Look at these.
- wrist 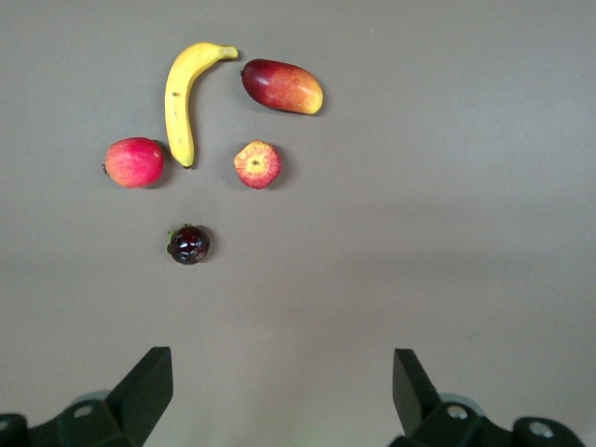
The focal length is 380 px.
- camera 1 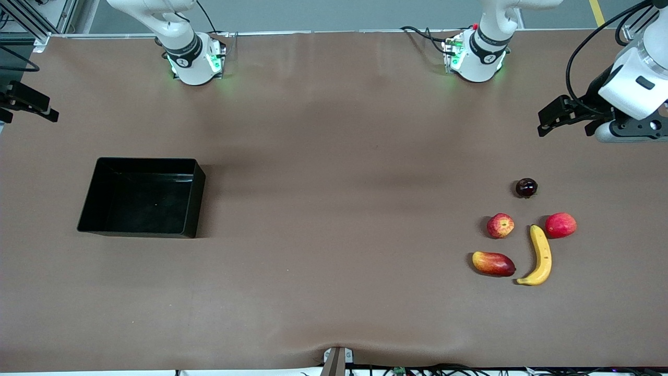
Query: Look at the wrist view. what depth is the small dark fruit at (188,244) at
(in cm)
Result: 57.4 cm
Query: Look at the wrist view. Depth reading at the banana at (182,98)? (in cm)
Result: 55.1 cm
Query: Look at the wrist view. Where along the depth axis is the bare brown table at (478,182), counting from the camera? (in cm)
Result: 60.0 cm
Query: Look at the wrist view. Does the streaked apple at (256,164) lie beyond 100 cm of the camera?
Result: no
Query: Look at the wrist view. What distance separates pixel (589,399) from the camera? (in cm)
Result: 66.5 cm
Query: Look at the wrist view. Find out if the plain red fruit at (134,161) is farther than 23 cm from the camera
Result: yes
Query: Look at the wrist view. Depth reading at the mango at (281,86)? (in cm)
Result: 52.7 cm
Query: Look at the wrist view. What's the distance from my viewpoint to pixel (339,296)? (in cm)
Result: 63.5 cm
